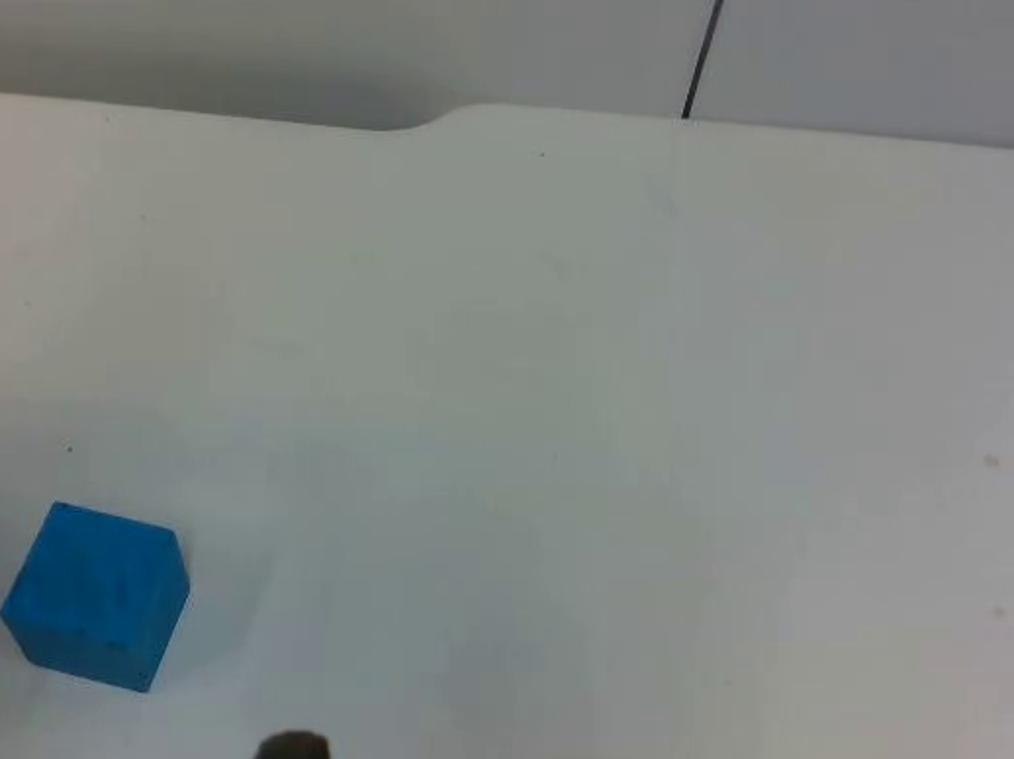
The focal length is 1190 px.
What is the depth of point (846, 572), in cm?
50.0
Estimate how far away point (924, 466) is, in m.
0.528
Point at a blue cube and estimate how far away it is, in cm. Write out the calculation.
Position in the image: (98, 595)
Edge pixels: (18, 576), (176, 615)
Size in the image = sqrt((176 - 18)^2 + (615 - 576)^2) = 163 px
True size: about 6.2 cm
Distance from the camera = focal length * true size / size in the image = 1190 * 6.2 / 163 = 45.3 cm
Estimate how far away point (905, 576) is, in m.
0.499
